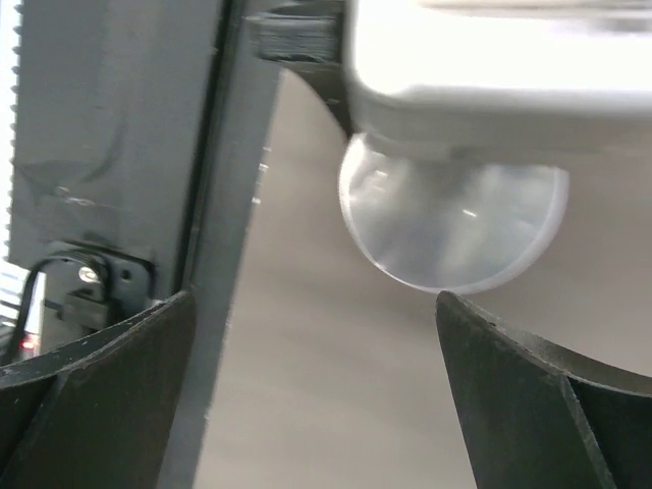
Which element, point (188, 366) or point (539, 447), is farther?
point (188, 366)

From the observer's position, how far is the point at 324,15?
3.99 inches

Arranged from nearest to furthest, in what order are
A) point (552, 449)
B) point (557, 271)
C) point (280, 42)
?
point (552, 449) < point (280, 42) < point (557, 271)

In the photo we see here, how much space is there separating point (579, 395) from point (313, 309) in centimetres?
18.1

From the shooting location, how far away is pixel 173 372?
0.412 feet

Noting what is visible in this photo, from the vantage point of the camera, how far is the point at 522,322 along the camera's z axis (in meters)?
0.224

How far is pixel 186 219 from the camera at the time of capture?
24.4 cm

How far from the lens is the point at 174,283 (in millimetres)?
252

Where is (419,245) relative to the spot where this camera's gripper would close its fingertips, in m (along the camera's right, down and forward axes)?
(0.041, -0.021, 0.009)

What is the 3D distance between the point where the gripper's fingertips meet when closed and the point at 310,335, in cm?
10.2

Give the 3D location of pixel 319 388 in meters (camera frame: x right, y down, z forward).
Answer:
(-0.004, 0.089, 0.251)

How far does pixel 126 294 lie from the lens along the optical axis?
25.1 cm

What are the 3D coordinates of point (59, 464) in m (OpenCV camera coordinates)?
(-0.049, 0.040, 0.073)

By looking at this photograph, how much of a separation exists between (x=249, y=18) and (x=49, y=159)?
14.7cm

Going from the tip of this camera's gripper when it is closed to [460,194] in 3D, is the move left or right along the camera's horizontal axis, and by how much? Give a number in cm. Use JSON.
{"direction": "right", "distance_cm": 5.5}

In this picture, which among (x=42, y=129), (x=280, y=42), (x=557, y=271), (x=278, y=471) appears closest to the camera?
(x=280, y=42)

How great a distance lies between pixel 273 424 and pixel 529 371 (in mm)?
214

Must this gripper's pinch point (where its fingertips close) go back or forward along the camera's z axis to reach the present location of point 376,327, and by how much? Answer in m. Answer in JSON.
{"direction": "forward", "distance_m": 0.089}

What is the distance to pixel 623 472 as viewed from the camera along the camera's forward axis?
0.060 m

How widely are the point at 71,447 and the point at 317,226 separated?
0.553ft

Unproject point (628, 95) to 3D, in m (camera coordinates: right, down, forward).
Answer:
(0.032, -0.016, 0.041)

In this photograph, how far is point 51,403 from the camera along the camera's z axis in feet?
0.228

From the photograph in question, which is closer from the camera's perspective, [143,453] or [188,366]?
[143,453]

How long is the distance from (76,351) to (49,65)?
220 mm

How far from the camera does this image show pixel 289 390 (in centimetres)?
25.4

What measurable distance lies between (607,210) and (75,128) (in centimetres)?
30.2
